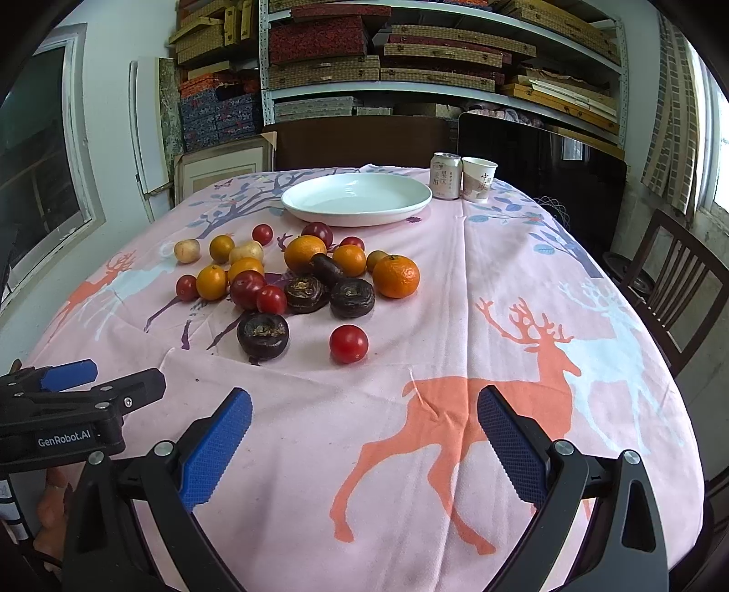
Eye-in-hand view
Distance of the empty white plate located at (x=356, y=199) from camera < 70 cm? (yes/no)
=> Yes.
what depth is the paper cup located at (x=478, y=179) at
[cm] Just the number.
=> 46.4
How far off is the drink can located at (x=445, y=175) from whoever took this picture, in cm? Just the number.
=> 47.8
